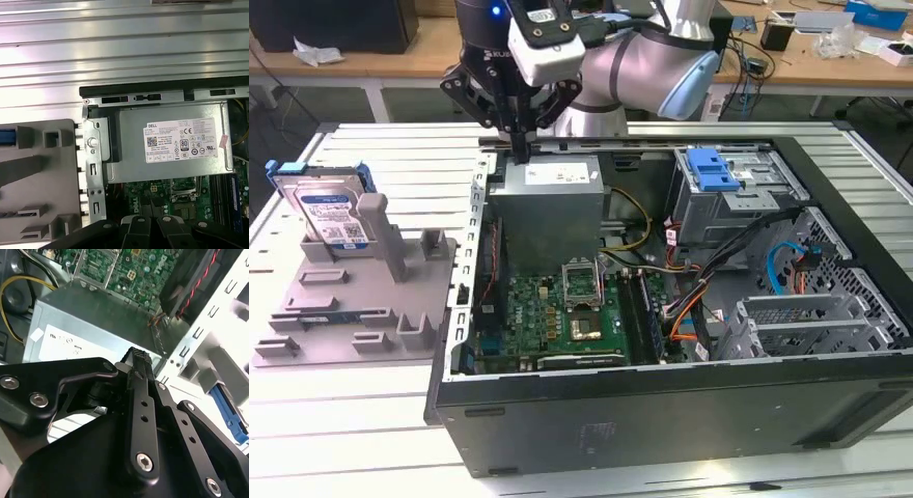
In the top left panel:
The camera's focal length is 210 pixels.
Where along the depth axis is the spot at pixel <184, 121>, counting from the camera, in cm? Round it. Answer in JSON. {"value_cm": 22}
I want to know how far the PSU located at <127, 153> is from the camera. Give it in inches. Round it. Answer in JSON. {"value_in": 9}
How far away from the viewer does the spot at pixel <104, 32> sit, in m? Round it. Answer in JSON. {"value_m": 0.39}
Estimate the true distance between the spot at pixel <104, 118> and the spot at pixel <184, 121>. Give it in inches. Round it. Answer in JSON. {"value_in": 3}
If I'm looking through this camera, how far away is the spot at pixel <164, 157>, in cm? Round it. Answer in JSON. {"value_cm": 22}
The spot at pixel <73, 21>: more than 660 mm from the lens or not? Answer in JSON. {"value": false}
